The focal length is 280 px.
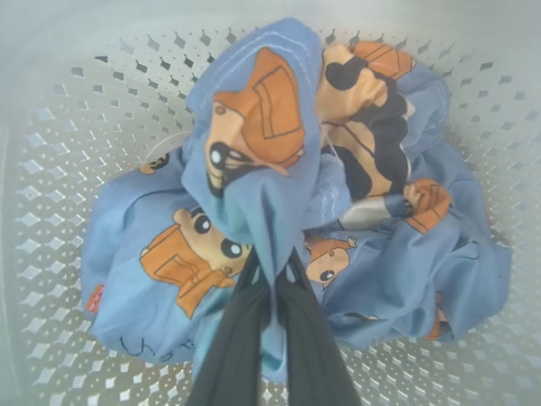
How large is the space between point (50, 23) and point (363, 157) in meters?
0.145

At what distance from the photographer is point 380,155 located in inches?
5.44

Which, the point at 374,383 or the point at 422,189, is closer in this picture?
the point at 422,189

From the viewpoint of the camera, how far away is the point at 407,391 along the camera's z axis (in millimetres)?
171

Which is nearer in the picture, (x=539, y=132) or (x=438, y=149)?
(x=539, y=132)

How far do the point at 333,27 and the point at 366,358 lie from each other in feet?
0.679

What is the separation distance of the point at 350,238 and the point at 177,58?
0.426 feet

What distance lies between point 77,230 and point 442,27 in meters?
0.212

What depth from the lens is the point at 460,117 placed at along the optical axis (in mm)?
162

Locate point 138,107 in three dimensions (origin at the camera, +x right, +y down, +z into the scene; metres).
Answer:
(-0.075, -0.054, 0.159)

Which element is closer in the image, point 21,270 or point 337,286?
point 21,270

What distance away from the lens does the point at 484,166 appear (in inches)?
6.46

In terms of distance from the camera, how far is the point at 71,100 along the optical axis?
0.438 ft

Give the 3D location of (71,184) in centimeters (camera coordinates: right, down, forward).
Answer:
(-10.8, -1.0, 15.4)

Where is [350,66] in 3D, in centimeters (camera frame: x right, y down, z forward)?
(3.9, -6.7, 13.3)

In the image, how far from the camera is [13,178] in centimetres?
12.5

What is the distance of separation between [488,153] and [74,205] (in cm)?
24.0

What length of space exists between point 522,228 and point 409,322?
0.083m

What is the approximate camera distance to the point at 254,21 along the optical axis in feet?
0.387

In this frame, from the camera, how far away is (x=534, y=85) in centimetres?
12.2

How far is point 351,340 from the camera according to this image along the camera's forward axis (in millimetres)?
175
